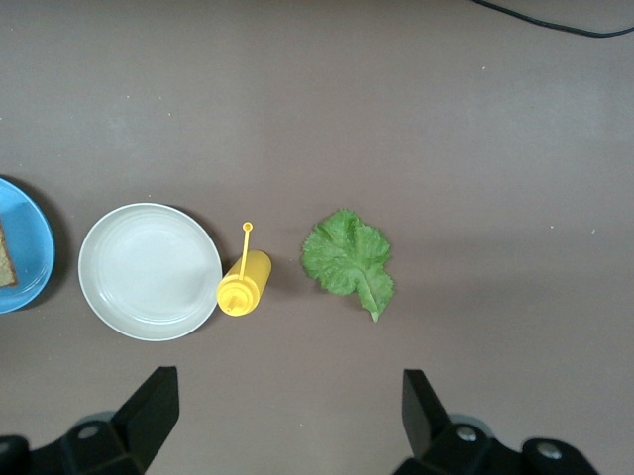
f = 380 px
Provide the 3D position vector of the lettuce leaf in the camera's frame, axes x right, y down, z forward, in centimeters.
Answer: (3.9, 1.8, 54.7)
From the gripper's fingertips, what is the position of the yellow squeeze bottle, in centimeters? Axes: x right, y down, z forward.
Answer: (-7.2, -0.6, 24.3)
